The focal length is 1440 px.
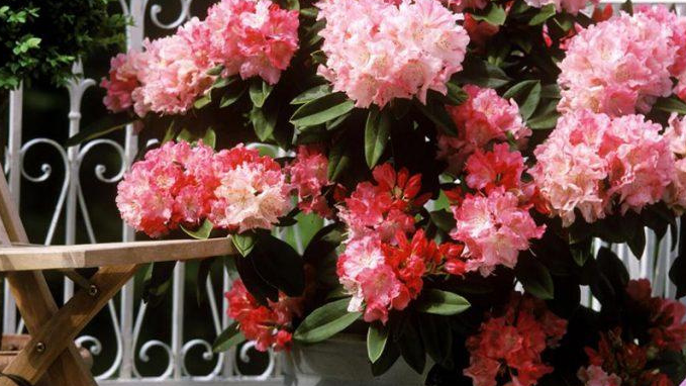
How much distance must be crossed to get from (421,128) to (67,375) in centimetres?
91

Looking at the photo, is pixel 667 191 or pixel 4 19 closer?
pixel 667 191

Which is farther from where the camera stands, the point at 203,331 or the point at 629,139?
the point at 203,331

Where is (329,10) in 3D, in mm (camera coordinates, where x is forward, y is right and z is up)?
(2969, -27, 378)

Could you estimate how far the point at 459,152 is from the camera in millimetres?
3011

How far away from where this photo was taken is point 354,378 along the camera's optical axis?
318cm

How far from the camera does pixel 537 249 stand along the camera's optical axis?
3014mm

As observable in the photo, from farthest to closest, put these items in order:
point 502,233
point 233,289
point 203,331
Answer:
point 203,331 → point 233,289 → point 502,233

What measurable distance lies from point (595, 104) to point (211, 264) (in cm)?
94

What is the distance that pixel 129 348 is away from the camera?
3.98 metres

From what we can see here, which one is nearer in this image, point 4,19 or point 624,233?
point 624,233

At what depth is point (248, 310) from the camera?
10.6 feet

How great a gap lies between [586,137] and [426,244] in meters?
0.37

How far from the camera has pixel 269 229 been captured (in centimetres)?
300

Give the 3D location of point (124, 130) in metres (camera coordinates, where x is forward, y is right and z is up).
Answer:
(5.07, -0.77, 0.22)

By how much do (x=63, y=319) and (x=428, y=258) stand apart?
2.41ft

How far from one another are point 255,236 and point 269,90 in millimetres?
323

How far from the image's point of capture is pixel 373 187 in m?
2.95

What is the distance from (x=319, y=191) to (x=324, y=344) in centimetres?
35

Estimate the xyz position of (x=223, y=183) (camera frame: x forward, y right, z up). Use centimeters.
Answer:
(296, -25, 2)

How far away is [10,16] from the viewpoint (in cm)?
345

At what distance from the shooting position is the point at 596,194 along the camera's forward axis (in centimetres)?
279

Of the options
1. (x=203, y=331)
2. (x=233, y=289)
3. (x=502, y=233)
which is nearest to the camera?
(x=502, y=233)
